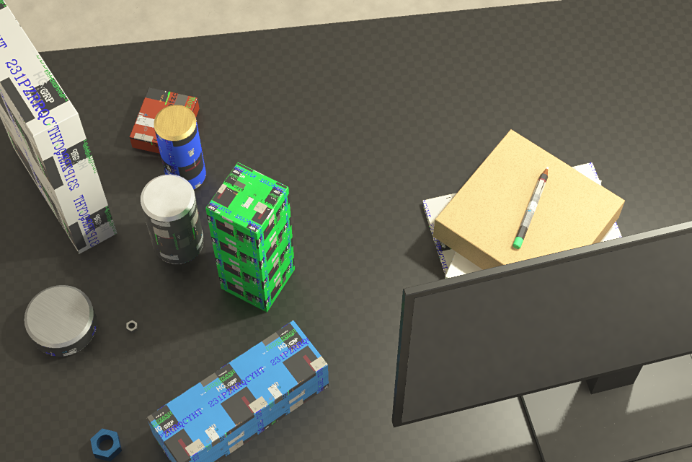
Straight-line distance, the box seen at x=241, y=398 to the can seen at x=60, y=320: 0.8 feet.
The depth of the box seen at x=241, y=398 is 5.0 feet.
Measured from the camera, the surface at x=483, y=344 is 4.4 feet away.
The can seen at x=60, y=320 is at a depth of 5.3 feet.
